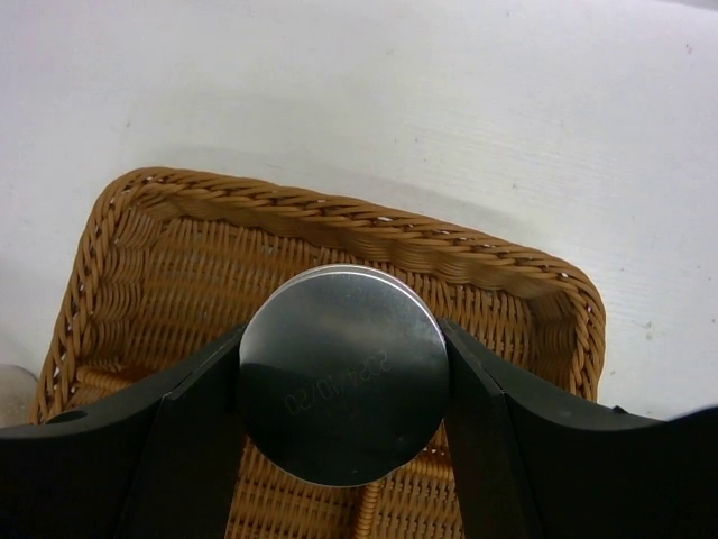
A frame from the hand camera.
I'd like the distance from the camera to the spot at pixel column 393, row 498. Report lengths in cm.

28.0 cm

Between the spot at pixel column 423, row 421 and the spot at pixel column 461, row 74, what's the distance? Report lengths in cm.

27.9 cm

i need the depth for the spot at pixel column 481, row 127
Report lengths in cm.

31.4 cm

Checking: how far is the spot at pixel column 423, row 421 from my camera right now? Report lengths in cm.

11.5 cm

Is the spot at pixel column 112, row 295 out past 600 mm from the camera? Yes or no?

no

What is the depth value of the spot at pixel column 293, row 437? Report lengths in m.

0.115 m

